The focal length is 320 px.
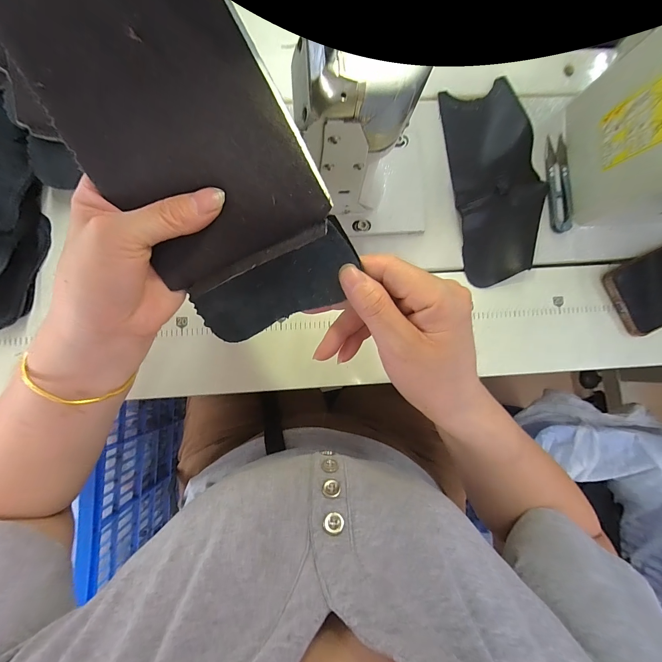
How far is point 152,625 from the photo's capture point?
147 millimetres

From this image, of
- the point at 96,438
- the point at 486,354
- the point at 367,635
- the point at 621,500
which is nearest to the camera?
the point at 367,635

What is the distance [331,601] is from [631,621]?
0.554 feet

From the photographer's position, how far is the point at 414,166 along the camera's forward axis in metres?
0.33

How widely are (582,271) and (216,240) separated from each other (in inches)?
14.68

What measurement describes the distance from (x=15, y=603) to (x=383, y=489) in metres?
0.22

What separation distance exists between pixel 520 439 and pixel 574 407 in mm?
416

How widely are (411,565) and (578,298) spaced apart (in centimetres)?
32.0

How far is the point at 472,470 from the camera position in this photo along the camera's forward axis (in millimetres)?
252

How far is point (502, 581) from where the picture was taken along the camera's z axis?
0.18 meters

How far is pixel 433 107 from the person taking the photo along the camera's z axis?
0.33 meters

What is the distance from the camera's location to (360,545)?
186 mm

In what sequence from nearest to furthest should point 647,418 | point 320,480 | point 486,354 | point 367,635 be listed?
point 367,635 < point 320,480 < point 486,354 < point 647,418

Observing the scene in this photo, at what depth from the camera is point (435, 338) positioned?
0.580 feet

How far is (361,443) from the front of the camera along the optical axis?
378 millimetres

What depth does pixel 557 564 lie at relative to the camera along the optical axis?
8.18 inches

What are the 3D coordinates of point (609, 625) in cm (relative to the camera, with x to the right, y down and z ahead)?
(15.2, 16.1, 17.3)

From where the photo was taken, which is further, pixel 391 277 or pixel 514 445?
pixel 514 445

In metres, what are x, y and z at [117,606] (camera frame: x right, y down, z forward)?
(-0.107, 0.139, 0.160)

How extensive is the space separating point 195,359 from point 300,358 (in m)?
0.11

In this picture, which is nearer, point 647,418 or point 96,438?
point 96,438

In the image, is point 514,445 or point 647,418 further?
point 647,418

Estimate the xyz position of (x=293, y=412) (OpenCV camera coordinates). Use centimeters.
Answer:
(-5.5, 11.7, 45.7)
